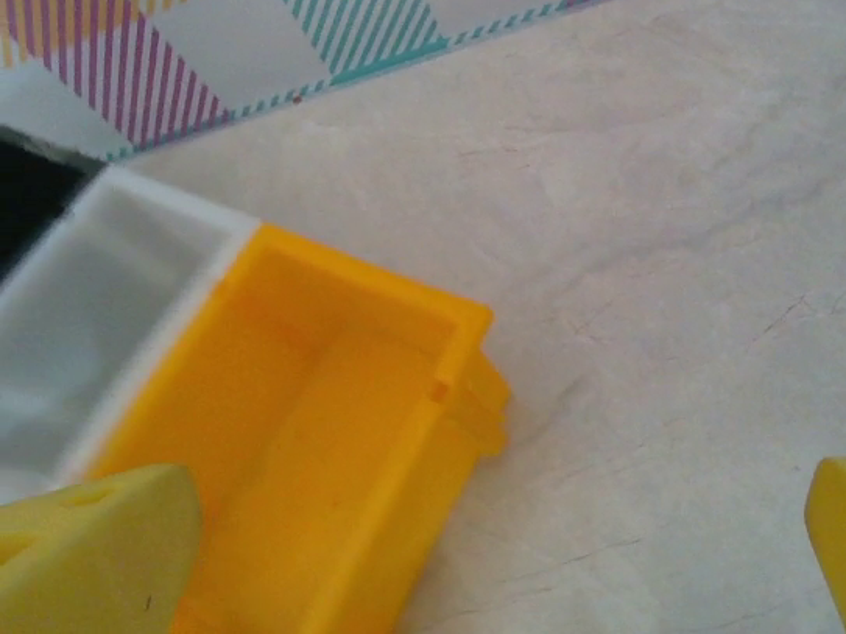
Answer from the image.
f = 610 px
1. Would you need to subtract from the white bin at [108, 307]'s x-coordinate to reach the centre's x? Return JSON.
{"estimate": "no"}
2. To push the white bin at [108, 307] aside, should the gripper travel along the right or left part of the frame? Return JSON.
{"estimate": "left"}
